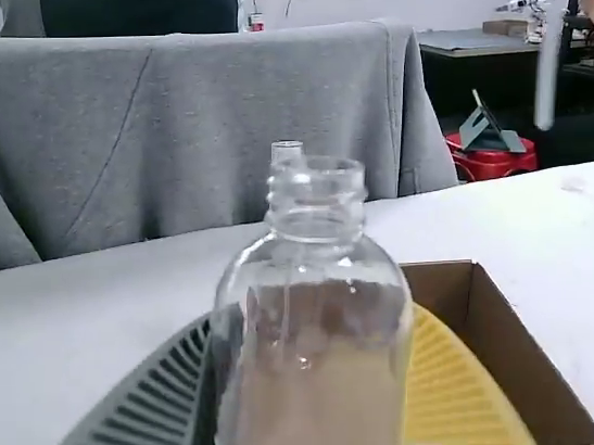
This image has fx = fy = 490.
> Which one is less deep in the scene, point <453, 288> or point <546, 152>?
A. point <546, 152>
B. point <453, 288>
B.
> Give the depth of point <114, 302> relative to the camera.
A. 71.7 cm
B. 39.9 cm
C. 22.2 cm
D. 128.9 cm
B.
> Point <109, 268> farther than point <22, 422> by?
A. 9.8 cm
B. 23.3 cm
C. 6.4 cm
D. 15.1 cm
D.
